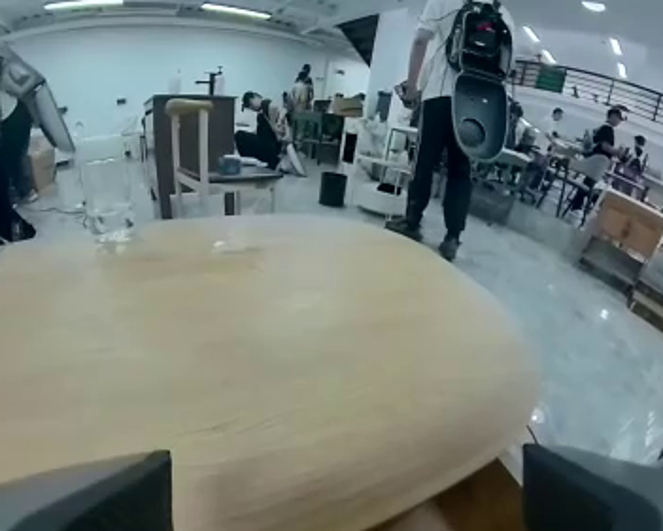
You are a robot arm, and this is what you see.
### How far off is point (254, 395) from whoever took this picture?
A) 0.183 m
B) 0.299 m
A)

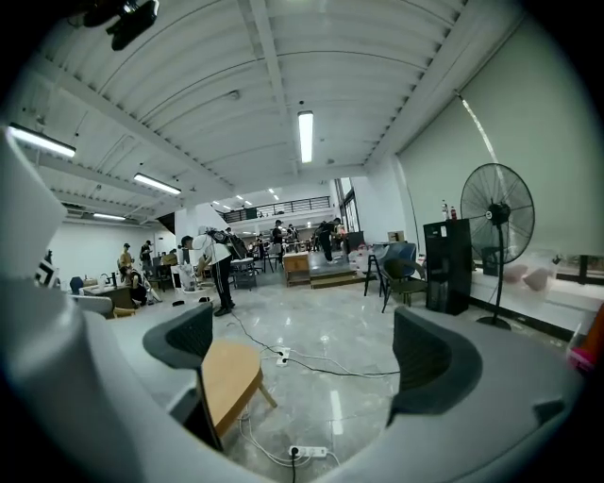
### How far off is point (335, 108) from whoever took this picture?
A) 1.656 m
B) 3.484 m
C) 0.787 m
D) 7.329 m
A)

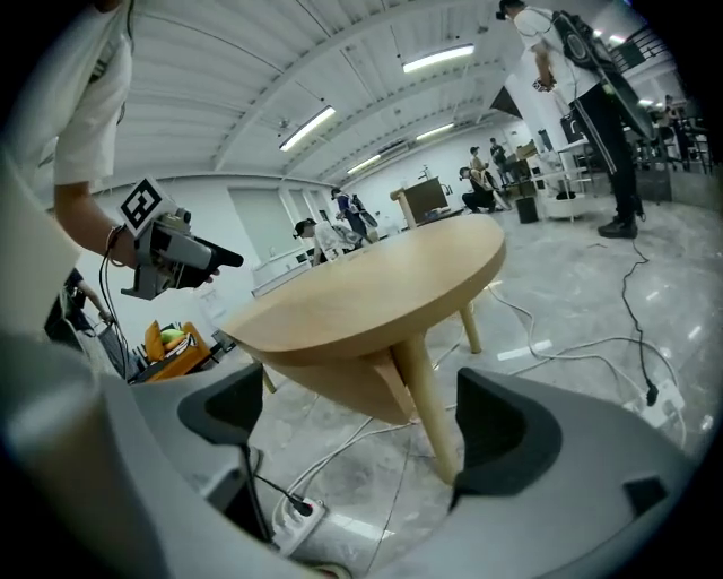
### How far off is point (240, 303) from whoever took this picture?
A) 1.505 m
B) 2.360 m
B)

